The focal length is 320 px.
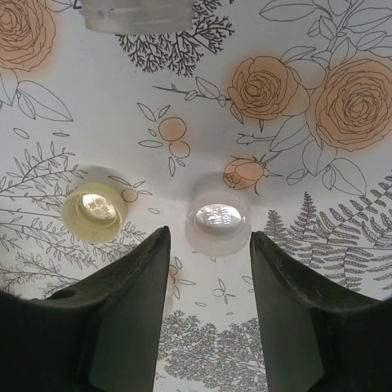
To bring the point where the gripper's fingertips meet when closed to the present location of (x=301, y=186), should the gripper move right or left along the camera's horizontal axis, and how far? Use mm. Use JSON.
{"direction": "right", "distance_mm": 45}

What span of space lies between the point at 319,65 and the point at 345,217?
0.251ft

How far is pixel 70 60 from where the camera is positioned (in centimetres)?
13.5

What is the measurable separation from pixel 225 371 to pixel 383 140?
0.619 feet

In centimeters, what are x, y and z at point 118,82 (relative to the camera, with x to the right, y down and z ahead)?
(-3.3, -4.8, 13.8)

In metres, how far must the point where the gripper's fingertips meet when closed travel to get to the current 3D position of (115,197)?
0.051

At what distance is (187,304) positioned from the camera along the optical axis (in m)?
0.200

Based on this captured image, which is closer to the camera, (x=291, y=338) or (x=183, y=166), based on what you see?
(x=291, y=338)

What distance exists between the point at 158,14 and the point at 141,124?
0.045m

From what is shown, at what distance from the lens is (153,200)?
0.542 ft

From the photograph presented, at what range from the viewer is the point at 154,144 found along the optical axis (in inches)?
5.90

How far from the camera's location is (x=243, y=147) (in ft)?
0.480

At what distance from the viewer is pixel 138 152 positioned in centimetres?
15.3

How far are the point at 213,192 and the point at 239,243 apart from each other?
3.4 centimetres

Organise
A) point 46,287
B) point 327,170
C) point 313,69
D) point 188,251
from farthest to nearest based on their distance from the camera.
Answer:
point 46,287, point 188,251, point 327,170, point 313,69

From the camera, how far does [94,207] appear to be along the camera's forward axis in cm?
16.9

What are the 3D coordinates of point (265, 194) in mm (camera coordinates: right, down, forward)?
(34, -1, 157)

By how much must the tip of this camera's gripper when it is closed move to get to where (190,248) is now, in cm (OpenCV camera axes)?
(-0.9, 1.0, 2.9)

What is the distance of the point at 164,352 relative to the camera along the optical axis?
226 mm

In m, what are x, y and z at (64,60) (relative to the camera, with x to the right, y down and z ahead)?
(-0.054, -0.056, 0.135)

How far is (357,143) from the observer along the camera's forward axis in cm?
14.0

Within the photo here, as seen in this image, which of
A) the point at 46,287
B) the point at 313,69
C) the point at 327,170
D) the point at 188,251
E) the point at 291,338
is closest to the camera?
the point at 291,338

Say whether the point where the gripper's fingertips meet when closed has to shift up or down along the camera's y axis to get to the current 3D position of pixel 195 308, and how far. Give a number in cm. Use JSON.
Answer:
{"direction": "down", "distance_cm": 5.2}

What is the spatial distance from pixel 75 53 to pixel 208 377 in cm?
22.7

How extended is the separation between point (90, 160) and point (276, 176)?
0.294 feet

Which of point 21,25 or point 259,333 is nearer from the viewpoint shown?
point 21,25

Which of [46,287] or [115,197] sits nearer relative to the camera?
[115,197]
